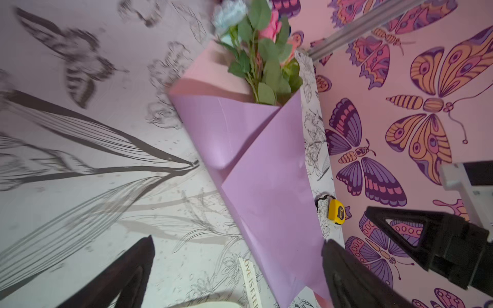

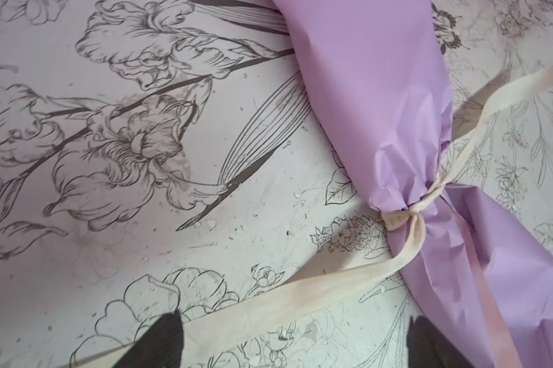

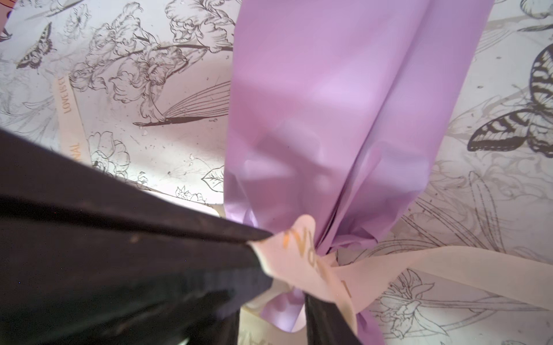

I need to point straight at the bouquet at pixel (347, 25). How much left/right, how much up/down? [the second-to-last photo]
4.4 cm to the right / 6.2 cm up
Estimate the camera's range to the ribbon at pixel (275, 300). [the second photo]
23.1 cm
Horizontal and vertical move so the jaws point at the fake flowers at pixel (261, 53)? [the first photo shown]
4.9 cm to the right / 9.4 cm up
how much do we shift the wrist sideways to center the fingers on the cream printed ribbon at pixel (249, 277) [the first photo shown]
2.3 cm to the right
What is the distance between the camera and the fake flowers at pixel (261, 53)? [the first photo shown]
31.4 cm
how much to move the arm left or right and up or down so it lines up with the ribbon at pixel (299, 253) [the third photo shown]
1.0 cm to the right / 3.5 cm up
